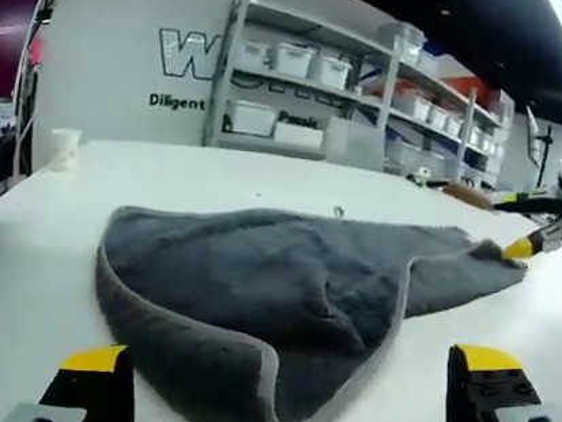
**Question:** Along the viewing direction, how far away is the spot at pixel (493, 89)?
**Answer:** 3.80 m, roughly.

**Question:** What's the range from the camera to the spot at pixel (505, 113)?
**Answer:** The spot at pixel (505, 113) sits about 3.63 m away.

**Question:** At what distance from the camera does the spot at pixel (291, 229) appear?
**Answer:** 0.41 m, roughly.

